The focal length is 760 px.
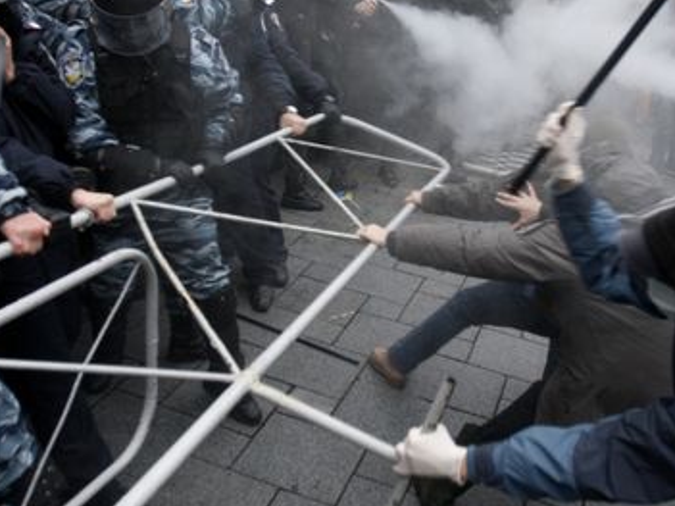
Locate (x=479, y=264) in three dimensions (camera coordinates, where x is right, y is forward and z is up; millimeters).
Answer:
(542, 2892, -41)

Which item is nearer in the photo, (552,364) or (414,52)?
(552,364)

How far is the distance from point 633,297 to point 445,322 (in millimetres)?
1622

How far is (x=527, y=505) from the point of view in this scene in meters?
3.45

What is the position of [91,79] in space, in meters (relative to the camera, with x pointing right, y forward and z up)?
(-1.10, 3.42, 0.78)

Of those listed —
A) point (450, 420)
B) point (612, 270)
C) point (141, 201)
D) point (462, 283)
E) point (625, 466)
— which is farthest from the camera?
point (462, 283)

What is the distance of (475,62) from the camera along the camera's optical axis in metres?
7.58

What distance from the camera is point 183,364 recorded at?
4146mm

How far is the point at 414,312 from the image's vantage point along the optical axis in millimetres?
5005

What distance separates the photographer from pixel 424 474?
78.9 inches

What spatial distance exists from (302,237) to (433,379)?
216 cm

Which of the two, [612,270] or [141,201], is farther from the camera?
[141,201]

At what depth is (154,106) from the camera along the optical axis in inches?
138

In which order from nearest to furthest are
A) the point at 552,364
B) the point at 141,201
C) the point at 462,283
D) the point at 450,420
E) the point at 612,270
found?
1. the point at 612,270
2. the point at 141,201
3. the point at 552,364
4. the point at 450,420
5. the point at 462,283

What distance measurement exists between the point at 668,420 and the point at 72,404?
198cm

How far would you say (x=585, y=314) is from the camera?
2.92m

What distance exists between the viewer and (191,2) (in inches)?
159

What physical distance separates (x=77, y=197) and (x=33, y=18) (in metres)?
1.14

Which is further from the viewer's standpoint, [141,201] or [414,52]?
[414,52]

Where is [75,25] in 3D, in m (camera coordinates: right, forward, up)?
(-1.20, 3.47, 1.04)

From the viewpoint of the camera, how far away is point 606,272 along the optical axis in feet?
7.34

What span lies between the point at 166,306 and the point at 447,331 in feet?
5.24

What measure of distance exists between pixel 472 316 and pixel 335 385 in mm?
891
